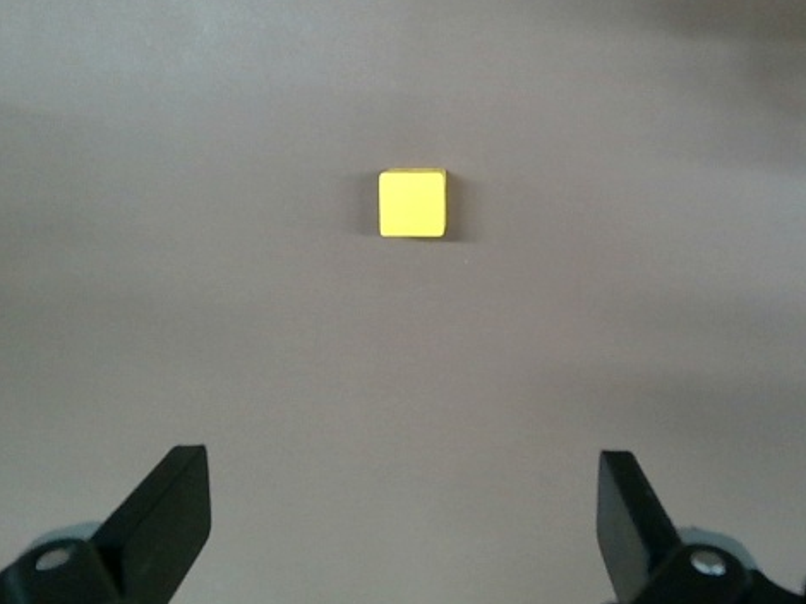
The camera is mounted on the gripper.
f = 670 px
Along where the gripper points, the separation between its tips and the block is 14 inches.
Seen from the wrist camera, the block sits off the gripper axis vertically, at 2 inches up.
